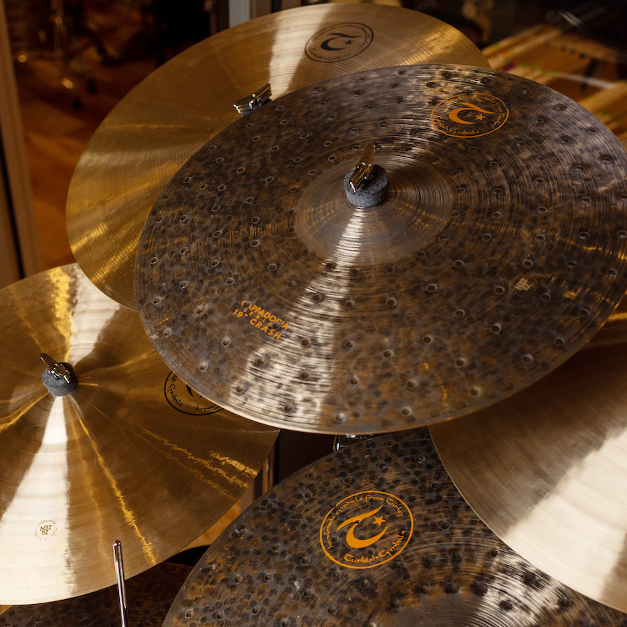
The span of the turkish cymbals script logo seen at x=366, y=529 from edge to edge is 8.0 cm.
